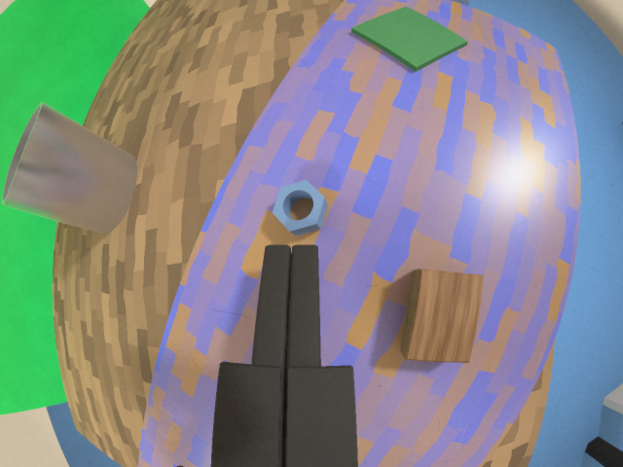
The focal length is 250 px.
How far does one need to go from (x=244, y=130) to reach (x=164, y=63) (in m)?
0.21

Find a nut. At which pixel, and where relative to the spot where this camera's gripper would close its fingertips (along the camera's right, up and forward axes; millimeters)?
[296,195], offset (1, 30, 18)

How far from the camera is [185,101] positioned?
19.3cm

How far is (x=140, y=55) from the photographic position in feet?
0.84

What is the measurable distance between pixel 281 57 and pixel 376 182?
0.14 m

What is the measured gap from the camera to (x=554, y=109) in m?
0.12

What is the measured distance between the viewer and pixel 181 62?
0.21 meters

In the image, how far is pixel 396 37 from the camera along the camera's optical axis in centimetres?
15.2

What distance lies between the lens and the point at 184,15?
10.17 inches

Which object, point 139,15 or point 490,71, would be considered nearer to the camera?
point 490,71

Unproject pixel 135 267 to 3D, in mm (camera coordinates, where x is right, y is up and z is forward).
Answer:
(-145, -28, 168)

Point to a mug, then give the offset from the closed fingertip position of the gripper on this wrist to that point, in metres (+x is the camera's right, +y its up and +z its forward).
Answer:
[69, 173], offset (-0.169, 0.052, -0.004)

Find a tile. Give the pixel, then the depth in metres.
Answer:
(410, 37), 0.149 metres

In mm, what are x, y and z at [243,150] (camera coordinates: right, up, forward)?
(-47, 58, 162)

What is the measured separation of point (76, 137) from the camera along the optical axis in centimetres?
11.8

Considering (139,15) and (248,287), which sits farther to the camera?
(139,15)

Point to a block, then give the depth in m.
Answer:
(442, 316), 0.099 m

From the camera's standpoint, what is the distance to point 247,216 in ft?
0.49

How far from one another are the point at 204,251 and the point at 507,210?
0.20 m

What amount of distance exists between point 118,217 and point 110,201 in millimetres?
20

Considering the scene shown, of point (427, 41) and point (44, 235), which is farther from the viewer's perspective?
point (44, 235)
